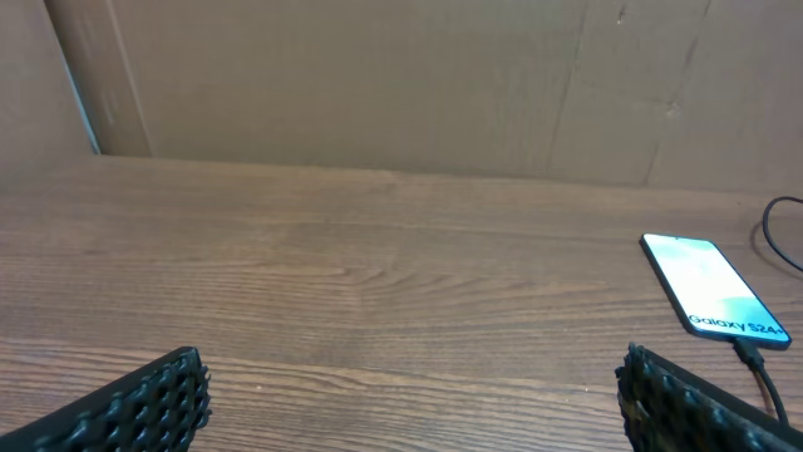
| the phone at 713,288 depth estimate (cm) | 38 |
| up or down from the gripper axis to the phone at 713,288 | down |
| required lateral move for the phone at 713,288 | right |
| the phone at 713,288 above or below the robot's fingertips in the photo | above |
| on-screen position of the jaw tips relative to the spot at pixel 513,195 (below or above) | below |
